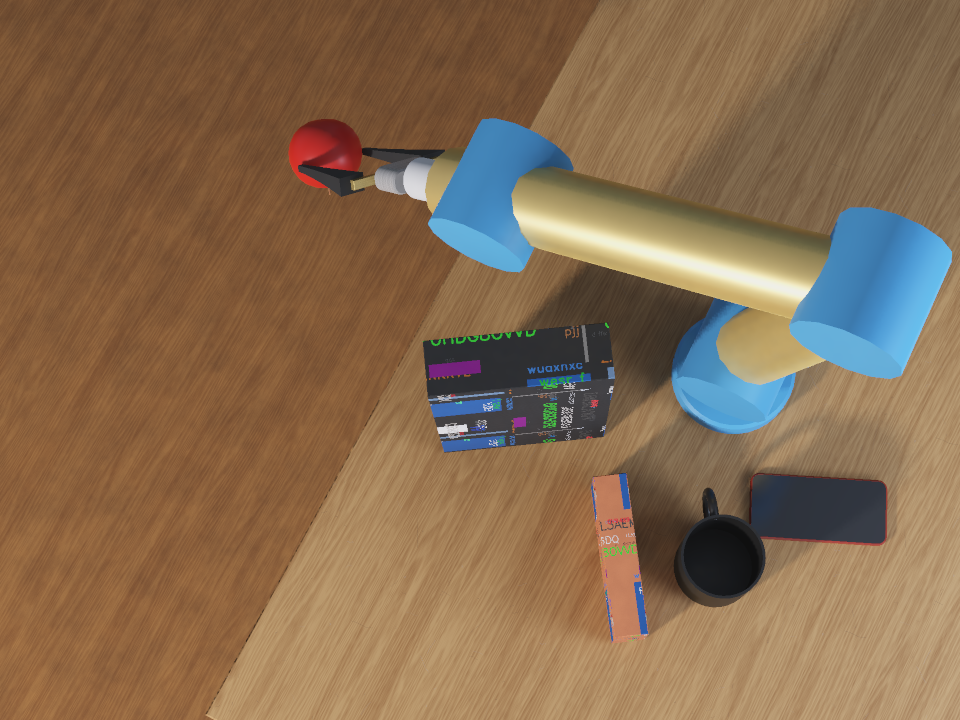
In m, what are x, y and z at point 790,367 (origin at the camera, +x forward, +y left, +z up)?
(1.671, -0.309, -0.007)

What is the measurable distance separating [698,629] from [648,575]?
0.268ft

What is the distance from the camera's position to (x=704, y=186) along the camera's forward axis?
6.586 ft

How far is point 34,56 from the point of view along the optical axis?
9.968ft

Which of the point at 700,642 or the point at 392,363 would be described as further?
the point at 392,363

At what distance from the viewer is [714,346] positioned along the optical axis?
5.924 ft

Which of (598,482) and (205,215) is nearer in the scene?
(598,482)

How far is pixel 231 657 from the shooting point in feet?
9.092

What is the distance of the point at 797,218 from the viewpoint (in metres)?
1.994

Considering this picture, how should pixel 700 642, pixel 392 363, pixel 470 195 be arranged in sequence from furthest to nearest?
pixel 392 363 > pixel 700 642 > pixel 470 195

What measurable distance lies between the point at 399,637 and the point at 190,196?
51.12 inches

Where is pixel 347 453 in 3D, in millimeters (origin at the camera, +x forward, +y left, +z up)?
(2845, 225, -159)

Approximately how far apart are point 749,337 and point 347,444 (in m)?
1.266

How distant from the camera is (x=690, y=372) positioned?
5.946ft

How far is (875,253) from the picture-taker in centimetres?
144.3

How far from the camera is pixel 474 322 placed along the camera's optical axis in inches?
77.85

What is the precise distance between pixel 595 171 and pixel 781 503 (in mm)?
453
